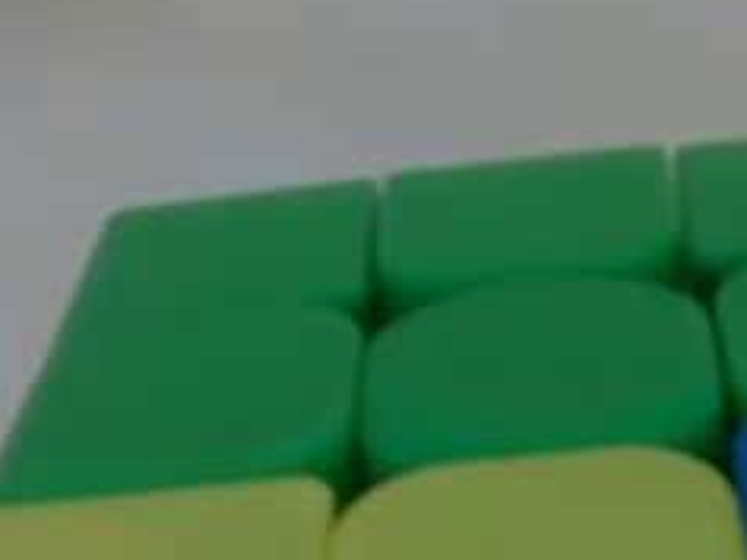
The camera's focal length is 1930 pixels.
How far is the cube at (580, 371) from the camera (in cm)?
9.9
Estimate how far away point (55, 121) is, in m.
0.287
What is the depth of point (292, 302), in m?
0.111
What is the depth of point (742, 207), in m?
0.114
